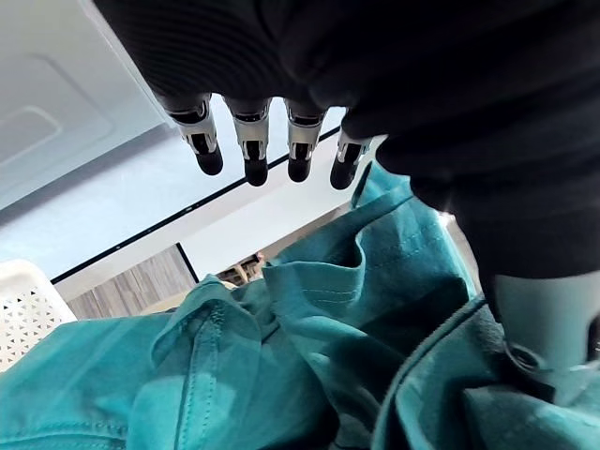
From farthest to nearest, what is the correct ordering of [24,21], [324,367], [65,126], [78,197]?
1. [78,197]
2. [65,126]
3. [24,21]
4. [324,367]

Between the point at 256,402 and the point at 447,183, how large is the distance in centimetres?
14.3

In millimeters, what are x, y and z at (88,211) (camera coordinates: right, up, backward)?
(-333, 36, -433)

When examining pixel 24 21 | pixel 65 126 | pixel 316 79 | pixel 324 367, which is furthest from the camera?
pixel 65 126

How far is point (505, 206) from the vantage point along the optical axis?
6.4 centimetres

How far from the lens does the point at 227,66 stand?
6.6 cm

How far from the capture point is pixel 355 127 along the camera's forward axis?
0.070 m

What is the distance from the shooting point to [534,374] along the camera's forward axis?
9.9 centimetres

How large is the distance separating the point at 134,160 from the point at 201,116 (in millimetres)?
382

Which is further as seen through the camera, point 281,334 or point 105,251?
point 105,251

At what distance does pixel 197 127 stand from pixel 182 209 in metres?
0.352

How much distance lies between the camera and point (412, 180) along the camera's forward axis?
8.0 centimetres

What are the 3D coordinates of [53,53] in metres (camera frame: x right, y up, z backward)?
(-0.221, 0.159, -0.243)

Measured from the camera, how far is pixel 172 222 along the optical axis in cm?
44.1

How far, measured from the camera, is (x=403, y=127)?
64 millimetres

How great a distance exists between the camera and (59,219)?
42.6 cm

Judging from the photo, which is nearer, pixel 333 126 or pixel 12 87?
pixel 12 87

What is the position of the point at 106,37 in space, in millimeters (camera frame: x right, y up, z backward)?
(-182, 181, -256)

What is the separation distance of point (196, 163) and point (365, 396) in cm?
43.0

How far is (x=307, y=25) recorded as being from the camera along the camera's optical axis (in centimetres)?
5.1

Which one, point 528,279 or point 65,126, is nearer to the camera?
point 528,279

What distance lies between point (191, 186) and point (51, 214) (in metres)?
0.206

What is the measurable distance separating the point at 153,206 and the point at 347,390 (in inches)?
16.43
